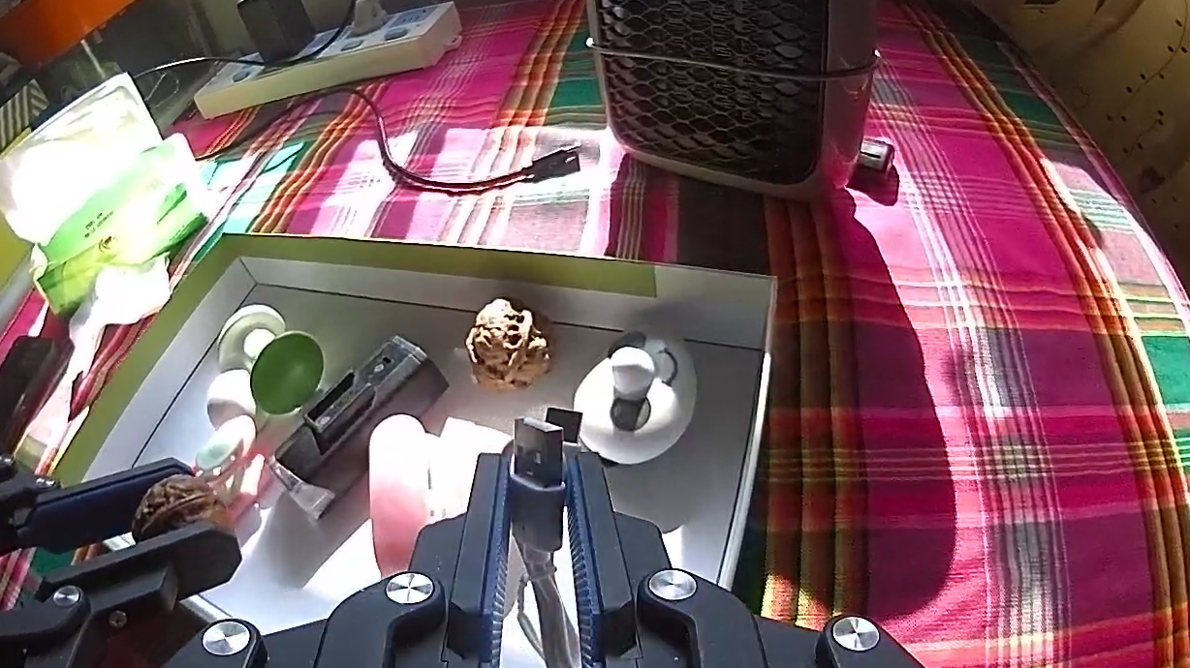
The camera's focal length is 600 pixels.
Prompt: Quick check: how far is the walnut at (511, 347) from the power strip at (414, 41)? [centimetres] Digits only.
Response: 31

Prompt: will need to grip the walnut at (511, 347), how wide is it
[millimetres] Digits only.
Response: 27

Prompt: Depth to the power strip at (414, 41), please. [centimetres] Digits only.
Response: 39

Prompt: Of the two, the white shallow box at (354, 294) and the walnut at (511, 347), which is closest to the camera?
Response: walnut

